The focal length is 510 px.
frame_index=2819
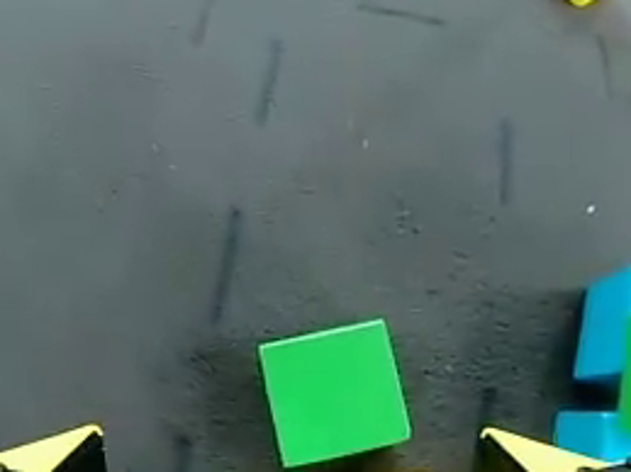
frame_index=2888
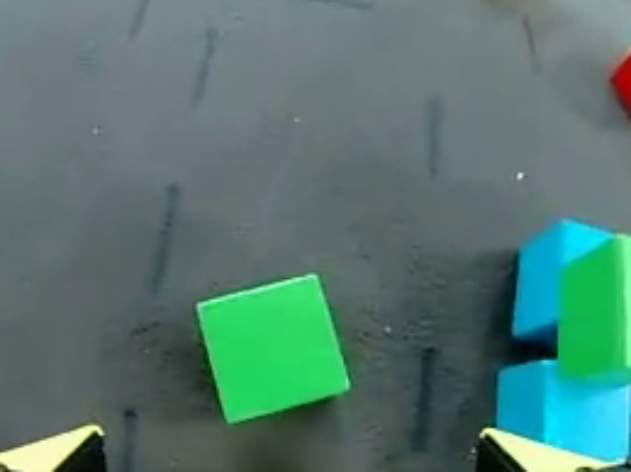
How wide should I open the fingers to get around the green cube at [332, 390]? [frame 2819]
about 0.031 m
